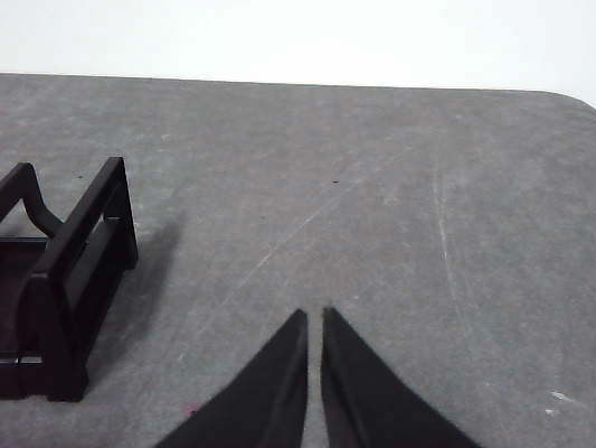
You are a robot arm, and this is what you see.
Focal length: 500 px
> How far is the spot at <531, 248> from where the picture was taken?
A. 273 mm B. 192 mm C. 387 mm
C
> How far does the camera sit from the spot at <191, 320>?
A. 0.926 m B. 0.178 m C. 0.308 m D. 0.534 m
C
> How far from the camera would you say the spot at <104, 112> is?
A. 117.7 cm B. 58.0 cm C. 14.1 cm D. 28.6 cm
B
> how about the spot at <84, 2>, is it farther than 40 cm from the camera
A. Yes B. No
A
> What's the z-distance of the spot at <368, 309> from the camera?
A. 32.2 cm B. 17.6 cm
A
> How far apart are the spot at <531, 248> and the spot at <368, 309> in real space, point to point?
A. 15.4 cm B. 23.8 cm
A
